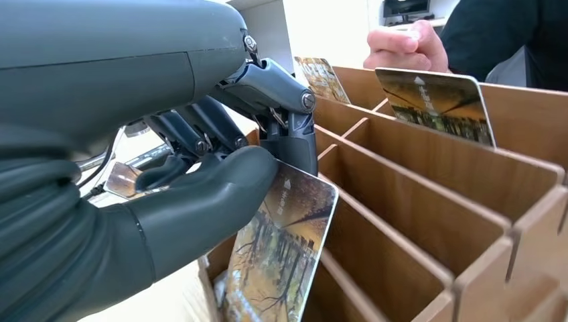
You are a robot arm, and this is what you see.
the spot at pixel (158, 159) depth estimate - 47 cm
